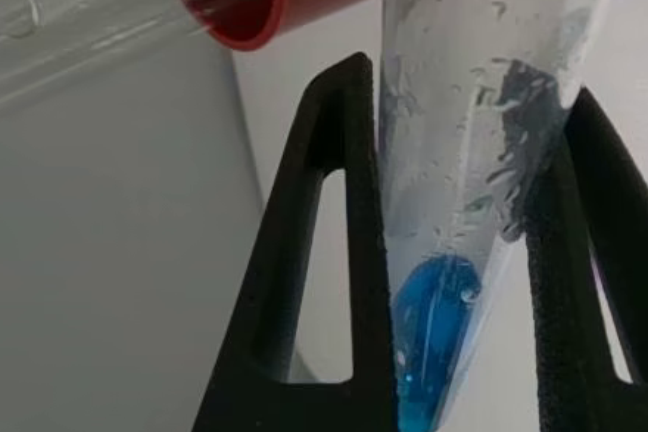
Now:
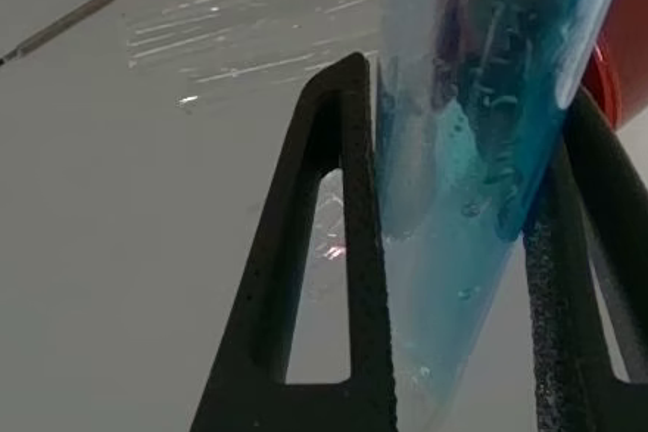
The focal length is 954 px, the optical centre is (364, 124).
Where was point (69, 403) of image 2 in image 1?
out of view
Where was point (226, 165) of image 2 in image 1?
out of view
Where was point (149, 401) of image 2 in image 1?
out of view
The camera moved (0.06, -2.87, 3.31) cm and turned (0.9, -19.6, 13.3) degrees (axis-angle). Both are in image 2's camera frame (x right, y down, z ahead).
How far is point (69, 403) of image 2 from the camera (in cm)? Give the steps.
Same point in image 1: out of view, so can't triangulate
Depth by eye ≈ 41.4 cm
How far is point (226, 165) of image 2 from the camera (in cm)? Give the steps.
Same point in image 1: out of view, so can't triangulate
Depth by eye ≈ 42.5 cm
